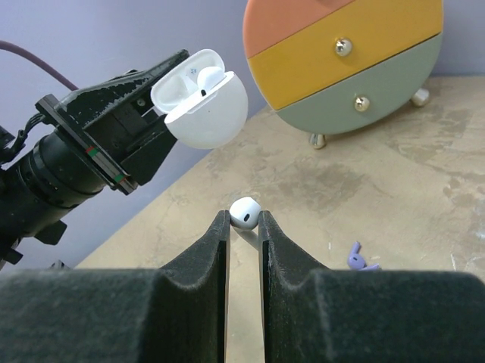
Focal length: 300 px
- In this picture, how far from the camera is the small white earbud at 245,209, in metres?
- about 0.141 m
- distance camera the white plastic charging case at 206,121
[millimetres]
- about 165 mm
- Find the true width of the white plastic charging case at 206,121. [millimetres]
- about 48 mm
